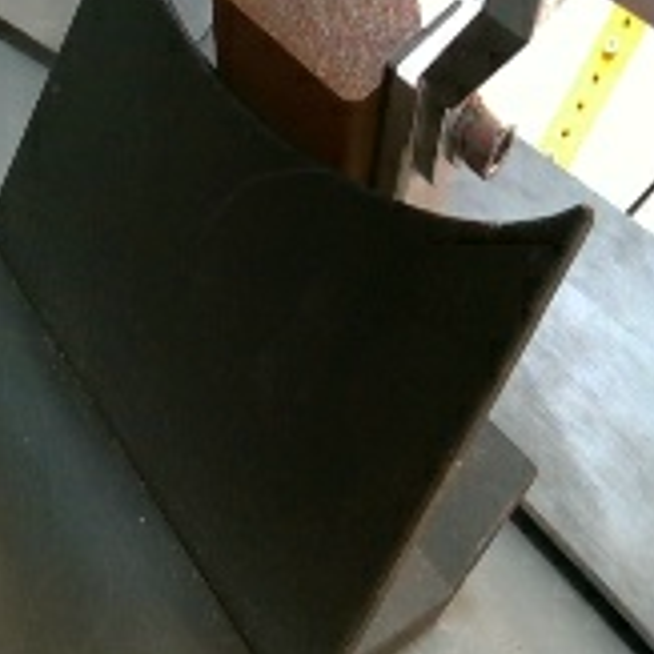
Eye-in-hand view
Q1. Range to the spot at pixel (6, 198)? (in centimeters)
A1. 15.2 cm

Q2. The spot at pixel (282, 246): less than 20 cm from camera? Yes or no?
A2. yes

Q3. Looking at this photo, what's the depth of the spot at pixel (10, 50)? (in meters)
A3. 0.330 m

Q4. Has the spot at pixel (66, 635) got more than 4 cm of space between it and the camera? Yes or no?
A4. yes

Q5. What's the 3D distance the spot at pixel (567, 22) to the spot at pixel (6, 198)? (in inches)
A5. 21.5 in

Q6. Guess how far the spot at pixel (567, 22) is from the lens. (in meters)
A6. 0.570 m

